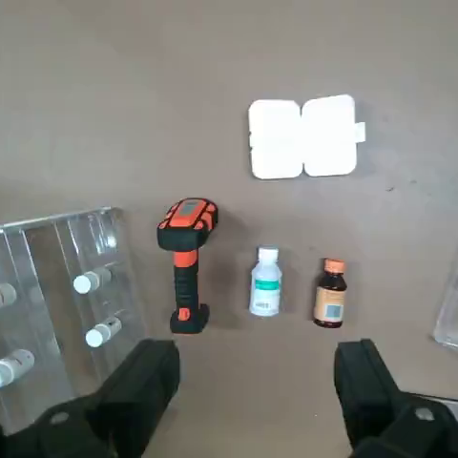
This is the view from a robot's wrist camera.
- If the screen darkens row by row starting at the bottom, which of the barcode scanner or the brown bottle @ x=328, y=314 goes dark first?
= the brown bottle
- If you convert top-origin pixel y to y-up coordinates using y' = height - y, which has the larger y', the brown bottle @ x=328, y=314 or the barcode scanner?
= the barcode scanner
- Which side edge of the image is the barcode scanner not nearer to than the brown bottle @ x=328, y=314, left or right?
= right
